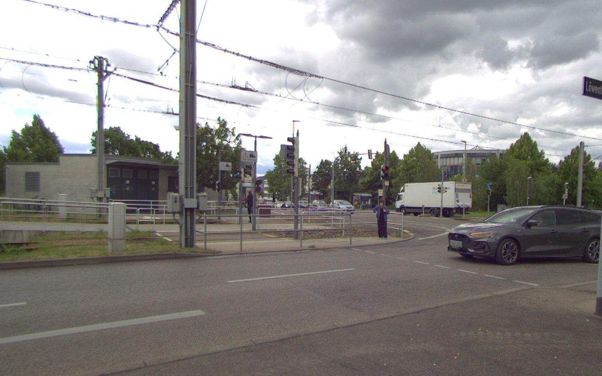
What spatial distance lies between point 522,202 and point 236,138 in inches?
1637

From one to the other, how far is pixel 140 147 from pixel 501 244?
56515 mm

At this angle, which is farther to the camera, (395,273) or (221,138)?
(221,138)

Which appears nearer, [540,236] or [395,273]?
[395,273]

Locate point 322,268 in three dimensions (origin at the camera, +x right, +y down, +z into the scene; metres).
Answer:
(0.45, 1.62, 8.46)

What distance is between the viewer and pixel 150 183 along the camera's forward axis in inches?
1252

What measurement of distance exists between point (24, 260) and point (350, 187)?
70092mm

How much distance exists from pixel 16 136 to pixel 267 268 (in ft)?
143

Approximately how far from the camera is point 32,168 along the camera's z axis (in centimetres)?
2897

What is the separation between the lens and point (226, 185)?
34.9 meters

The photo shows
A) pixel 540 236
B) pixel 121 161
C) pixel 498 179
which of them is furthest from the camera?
pixel 498 179

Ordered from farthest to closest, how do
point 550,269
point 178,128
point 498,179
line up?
point 498,179, point 178,128, point 550,269

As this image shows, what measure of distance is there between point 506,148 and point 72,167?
6222cm

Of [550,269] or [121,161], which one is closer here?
[550,269]

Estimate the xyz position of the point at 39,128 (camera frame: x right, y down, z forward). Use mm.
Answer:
(-26386, -5678, 42304)

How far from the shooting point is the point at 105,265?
28.6ft

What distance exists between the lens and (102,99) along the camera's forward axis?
73.3 ft

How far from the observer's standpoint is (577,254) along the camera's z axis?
11481mm

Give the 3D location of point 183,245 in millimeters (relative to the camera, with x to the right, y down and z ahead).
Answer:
(-3058, 1451, 10752)

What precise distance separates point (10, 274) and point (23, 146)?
135 ft

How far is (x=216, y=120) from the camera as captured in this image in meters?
33.5

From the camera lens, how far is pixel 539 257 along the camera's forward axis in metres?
10.6

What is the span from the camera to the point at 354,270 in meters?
8.36
